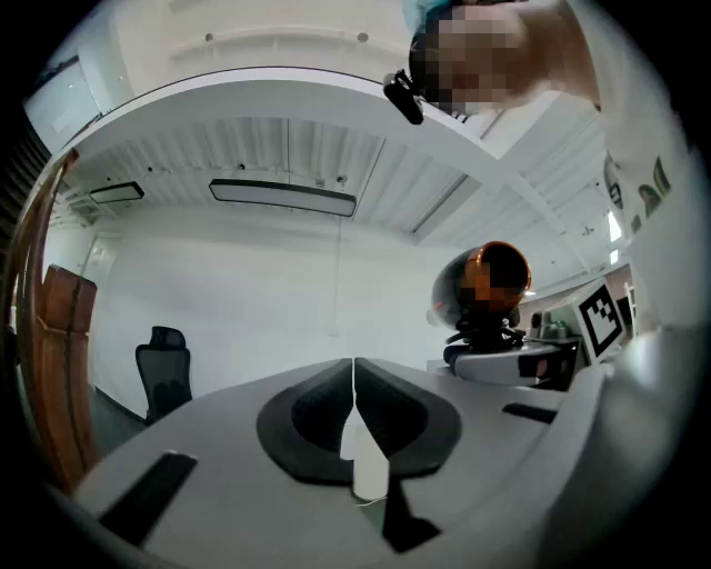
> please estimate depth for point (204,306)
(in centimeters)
Roughly 126.8 centimeters.
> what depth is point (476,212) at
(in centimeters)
Close to 153.5 centimeters.
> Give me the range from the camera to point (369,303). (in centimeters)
I'd say 167.4 centimeters.
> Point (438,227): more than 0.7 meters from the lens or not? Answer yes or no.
yes
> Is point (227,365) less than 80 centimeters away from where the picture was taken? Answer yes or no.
no
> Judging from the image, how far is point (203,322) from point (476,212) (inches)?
~117.0 inches
